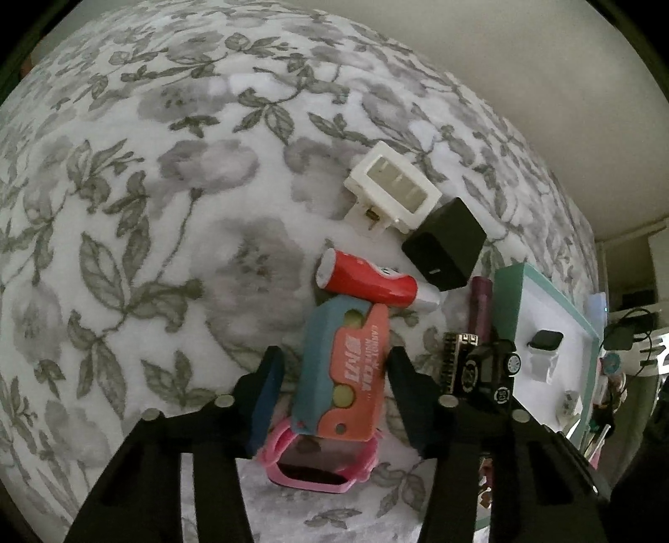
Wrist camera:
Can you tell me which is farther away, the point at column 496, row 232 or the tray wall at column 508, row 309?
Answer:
the point at column 496, row 232
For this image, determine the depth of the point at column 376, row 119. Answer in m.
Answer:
approximately 0.175 metres
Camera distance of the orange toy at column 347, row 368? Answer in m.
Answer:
approximately 0.111 metres
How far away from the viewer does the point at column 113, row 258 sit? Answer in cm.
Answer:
approximately 10.6 centimetres
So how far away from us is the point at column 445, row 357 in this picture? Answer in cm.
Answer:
approximately 15.7 centimetres
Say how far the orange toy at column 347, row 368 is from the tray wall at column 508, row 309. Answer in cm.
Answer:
approximately 13.7 centimetres
